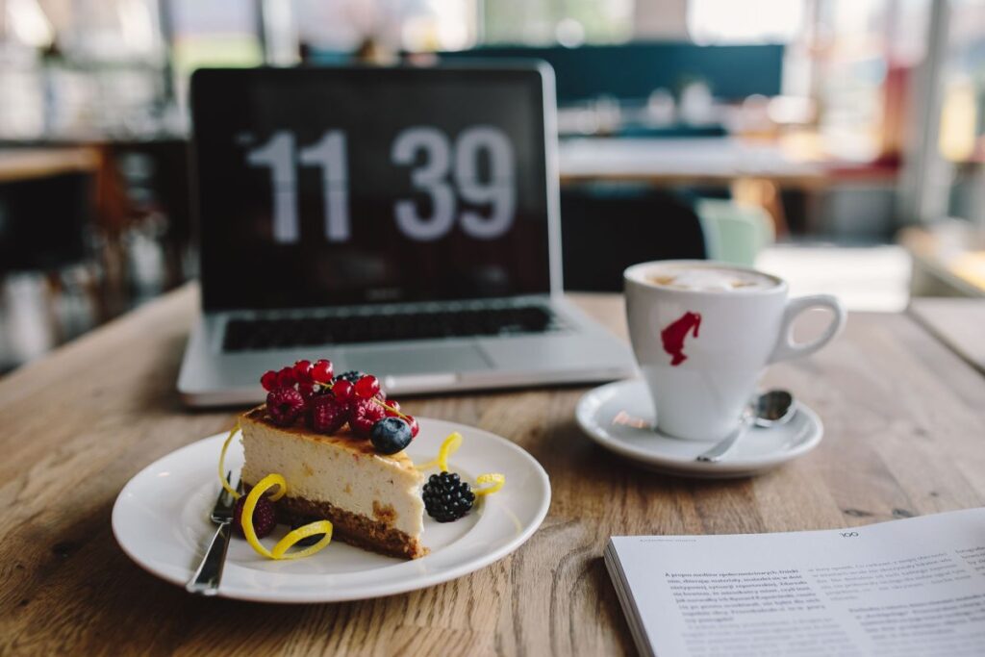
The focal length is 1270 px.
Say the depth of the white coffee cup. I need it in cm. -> 72.3
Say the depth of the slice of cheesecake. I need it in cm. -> 65.4
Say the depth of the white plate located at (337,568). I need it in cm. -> 60.2
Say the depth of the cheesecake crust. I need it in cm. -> 64.1
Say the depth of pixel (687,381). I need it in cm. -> 73.9
